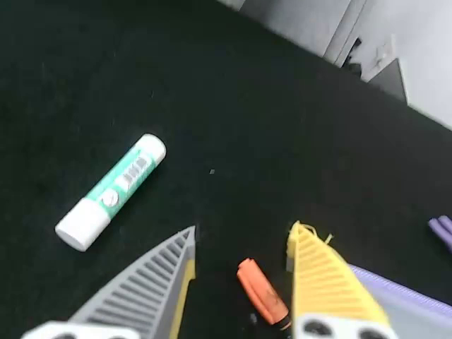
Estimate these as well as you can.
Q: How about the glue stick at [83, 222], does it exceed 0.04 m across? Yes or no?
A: No
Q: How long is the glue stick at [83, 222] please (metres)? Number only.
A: 0.089
